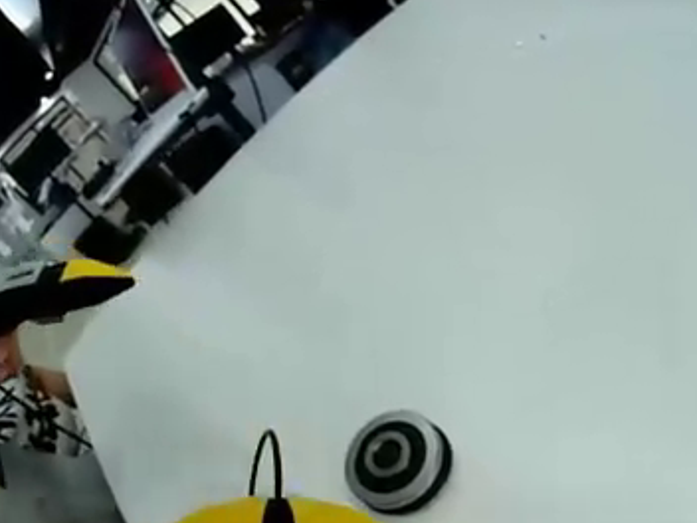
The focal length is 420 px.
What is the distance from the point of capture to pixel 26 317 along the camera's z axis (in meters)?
0.213

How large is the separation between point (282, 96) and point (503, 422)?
1.988 metres

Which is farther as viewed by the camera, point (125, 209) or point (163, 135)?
point (125, 209)

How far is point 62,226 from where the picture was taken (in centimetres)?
298.6

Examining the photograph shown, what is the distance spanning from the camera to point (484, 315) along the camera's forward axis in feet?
0.674

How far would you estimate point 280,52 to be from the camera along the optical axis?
1.859 m

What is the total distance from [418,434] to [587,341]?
3.41 inches

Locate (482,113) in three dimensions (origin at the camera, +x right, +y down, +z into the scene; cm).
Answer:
(12.2, -13.0, 34.5)

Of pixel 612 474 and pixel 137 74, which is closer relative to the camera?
pixel 612 474

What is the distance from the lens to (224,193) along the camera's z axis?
55.8 centimetres

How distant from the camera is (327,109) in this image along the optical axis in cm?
57.6

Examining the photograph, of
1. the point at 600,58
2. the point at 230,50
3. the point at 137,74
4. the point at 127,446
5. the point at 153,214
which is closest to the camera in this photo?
the point at 127,446

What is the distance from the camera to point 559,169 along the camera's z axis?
24.9 cm

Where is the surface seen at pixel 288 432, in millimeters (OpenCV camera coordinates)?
(-31, 93, 212)

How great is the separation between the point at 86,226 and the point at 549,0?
144.18 inches

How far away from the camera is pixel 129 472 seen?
0.808 feet

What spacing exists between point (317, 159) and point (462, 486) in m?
0.378

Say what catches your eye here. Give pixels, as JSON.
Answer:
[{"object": "thin black rubber ring", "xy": [268, 468]}]
